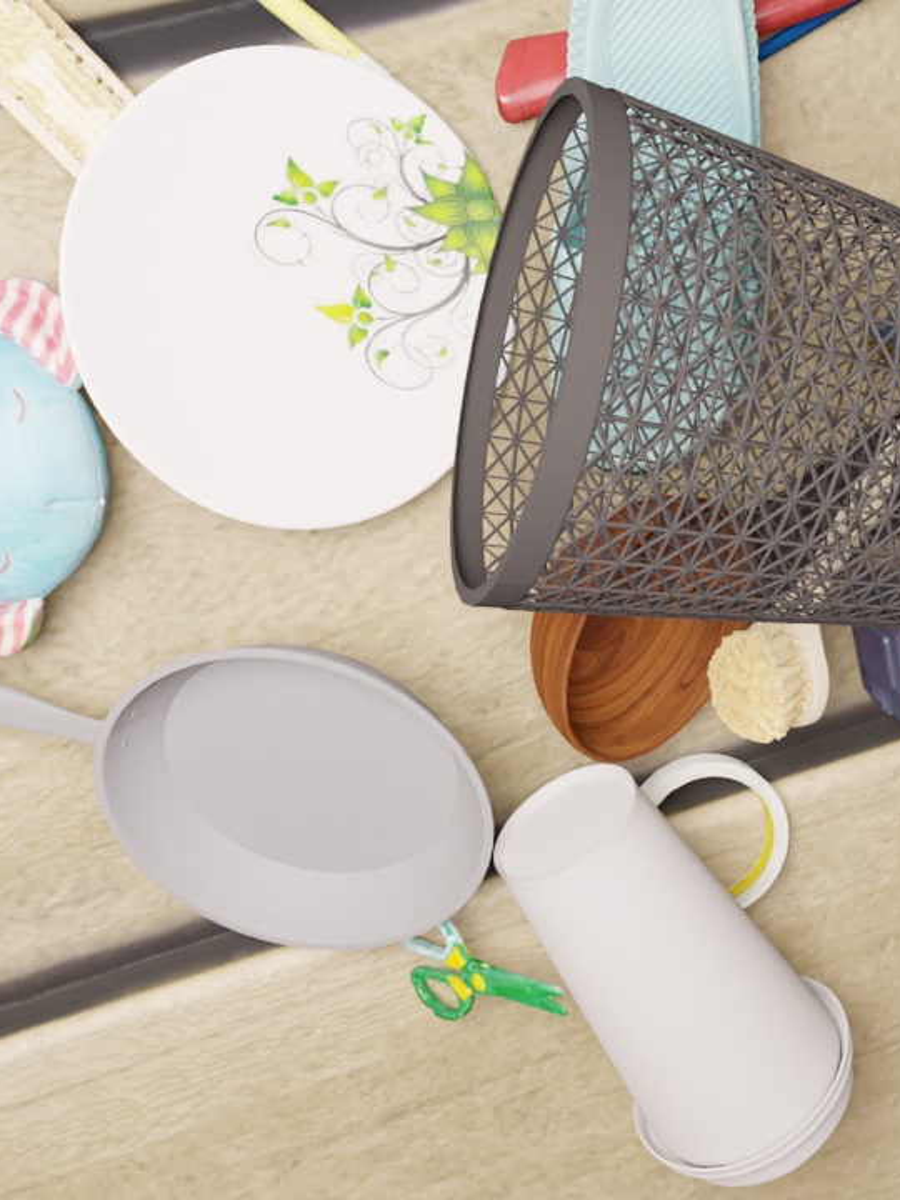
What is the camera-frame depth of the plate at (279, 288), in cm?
75.4
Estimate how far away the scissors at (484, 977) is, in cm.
81.4
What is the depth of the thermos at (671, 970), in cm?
80.8
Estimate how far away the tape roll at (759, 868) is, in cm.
87.4
